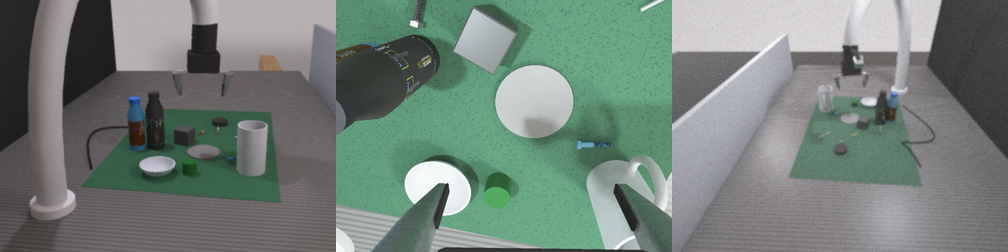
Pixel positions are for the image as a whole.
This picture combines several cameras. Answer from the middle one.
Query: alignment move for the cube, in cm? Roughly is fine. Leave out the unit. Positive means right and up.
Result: [-4, 7]
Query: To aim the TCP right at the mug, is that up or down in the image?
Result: down
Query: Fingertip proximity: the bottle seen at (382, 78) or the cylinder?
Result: bottle
